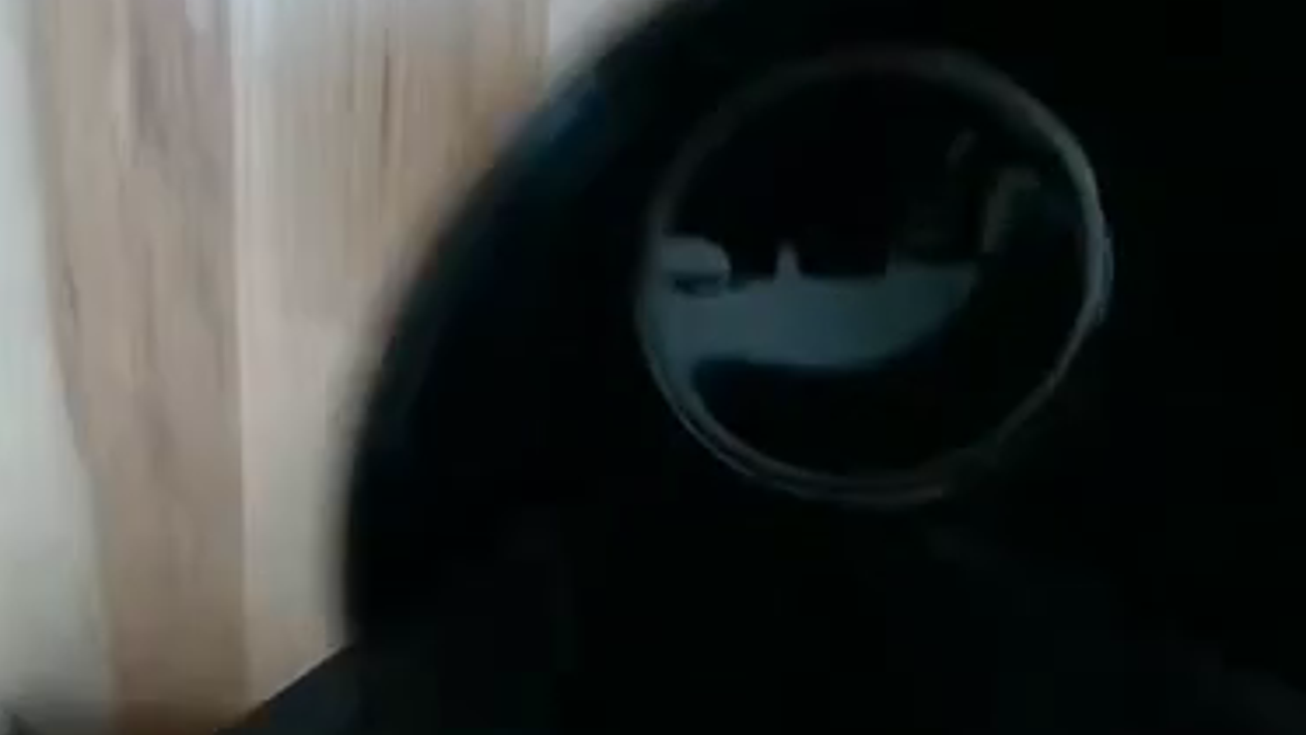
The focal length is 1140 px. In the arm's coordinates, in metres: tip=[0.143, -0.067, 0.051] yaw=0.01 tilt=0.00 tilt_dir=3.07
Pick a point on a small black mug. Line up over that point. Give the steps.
Small black mug: pixel (1066, 421)
Spot straight below the gripper: (693, 383)
Offset right in the image: about 0.051 m
Offset up in the image: about -0.007 m
Image right, in the arm's axes = (cos(yaw), sin(yaw)) = (cos(0.01), sin(0.01)) = (1.000, 0.010)
Image up, in the arm's axes = (-sin(yaw), cos(yaw)) = (-0.010, 1.000)
Move = offset right * image right + offset up * image up = 0.051 * (1.000, 0.010) + (-0.007) * (-0.010, 1.000) = (0.051, -0.006) m
New position = tip + move = (0.143, -0.067) + (0.051, -0.006) = (0.194, -0.073) m
Distance to move = sqrt(0.051^2 + (-0.006)^2) = 0.051 m
Lined up before moving (within 0.02 m)? 0.051 >= 0.02, so no
